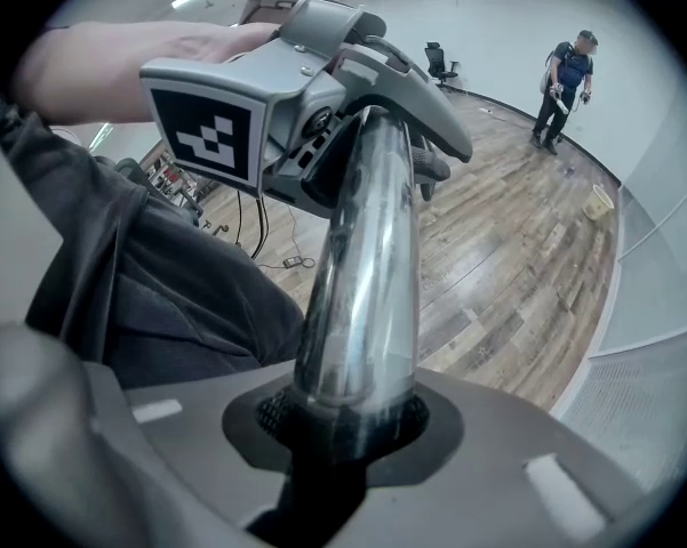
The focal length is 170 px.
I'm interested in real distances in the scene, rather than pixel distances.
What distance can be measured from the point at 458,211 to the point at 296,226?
1147 millimetres

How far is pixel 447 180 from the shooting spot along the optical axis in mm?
1136

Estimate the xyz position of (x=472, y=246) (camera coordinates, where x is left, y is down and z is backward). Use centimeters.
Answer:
(-75.5, -16.7, -87.3)

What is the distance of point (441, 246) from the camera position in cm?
92.0

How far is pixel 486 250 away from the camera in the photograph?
0.84 m

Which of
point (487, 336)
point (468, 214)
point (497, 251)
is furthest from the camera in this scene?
point (468, 214)

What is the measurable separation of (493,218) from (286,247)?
143.4cm

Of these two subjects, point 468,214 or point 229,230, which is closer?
point 468,214

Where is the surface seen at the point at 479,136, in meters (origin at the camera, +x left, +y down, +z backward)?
(-1.540, -1.590, -1.364)

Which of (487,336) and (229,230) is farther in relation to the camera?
(229,230)

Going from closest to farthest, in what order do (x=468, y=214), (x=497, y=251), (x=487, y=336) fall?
(x=487, y=336), (x=497, y=251), (x=468, y=214)

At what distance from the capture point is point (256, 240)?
131.7 centimetres

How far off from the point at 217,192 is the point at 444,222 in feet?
8.83

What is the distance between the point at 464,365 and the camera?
25.06 inches

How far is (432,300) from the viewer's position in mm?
806

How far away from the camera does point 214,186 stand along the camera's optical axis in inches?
83.16

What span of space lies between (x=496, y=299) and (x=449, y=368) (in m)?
0.43

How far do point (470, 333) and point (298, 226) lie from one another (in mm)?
1262

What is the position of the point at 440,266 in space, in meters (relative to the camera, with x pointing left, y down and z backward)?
(-0.528, -0.042, -0.871)

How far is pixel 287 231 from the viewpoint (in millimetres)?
1263

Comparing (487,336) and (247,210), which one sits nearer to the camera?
(487,336)

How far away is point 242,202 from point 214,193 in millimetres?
909

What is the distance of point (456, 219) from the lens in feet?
3.19
